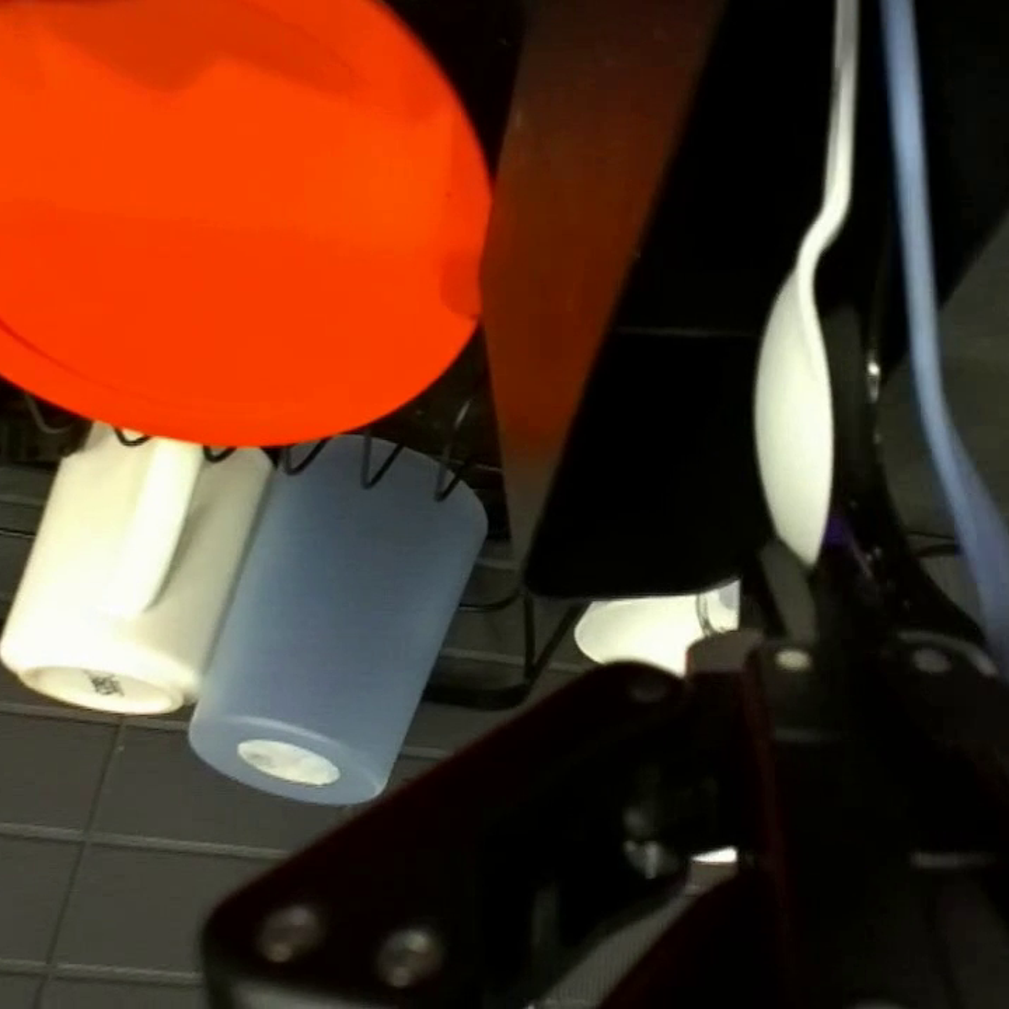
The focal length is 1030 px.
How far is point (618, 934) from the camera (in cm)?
11.5
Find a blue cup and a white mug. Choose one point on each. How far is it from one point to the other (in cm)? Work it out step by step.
Blue cup: at (359, 562), depth ≈ 37.0 cm
White mug: at (142, 541), depth ≈ 34.6 cm
Offset in the image plane ≈ 6.7 cm
Depth offset = 37.0 - 34.6 = 2.4 cm
Distance = sqrt(offset in the image plane^2 + depth offset^2) = sqrt(6.7^2 + 2.4^2) = 7.1 cm
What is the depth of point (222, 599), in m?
0.38
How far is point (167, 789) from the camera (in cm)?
41.5
